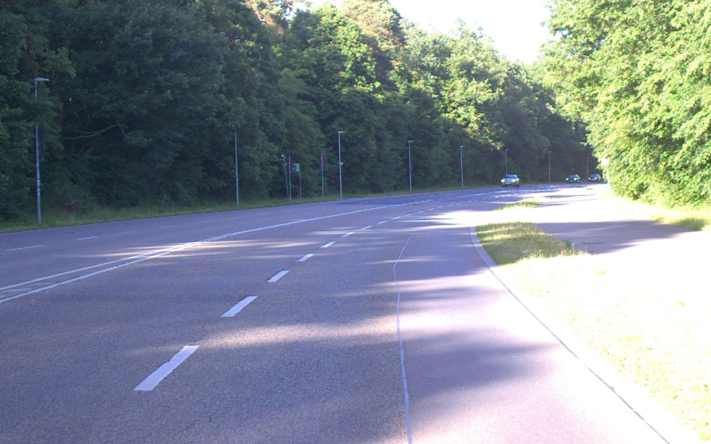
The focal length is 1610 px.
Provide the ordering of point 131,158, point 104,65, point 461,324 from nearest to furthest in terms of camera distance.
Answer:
point 461,324
point 104,65
point 131,158

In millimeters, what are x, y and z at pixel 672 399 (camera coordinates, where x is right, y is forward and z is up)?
(2166, 10938, -1206)

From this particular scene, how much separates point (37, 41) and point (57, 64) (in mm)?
7672

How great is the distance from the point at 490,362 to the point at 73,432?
4473mm

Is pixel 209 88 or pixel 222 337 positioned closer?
pixel 222 337

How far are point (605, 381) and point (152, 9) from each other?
2305 inches

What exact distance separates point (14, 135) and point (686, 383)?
45.9 meters

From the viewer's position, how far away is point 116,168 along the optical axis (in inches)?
2972

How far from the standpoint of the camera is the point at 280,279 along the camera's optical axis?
2332 centimetres

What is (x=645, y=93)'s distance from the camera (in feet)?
172

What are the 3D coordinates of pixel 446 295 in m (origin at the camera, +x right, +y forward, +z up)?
(1.15, 20.31, -0.93)

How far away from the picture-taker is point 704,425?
9.83 metres

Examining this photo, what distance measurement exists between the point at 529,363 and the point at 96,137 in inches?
2545

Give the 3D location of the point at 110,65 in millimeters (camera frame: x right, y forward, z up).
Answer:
(-10582, 69566, 6730)

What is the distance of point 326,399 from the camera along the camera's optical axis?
35.6 feet

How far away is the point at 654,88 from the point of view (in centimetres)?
5271

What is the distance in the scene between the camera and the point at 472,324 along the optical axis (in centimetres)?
1635

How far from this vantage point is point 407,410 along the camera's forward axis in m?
10.4

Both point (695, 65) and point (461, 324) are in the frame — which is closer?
point (461, 324)

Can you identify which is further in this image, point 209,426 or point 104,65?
point 104,65

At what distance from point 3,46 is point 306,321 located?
37575mm

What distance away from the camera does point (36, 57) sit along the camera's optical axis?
2343 inches

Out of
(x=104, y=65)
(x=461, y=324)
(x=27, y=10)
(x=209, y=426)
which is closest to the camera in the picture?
(x=209, y=426)
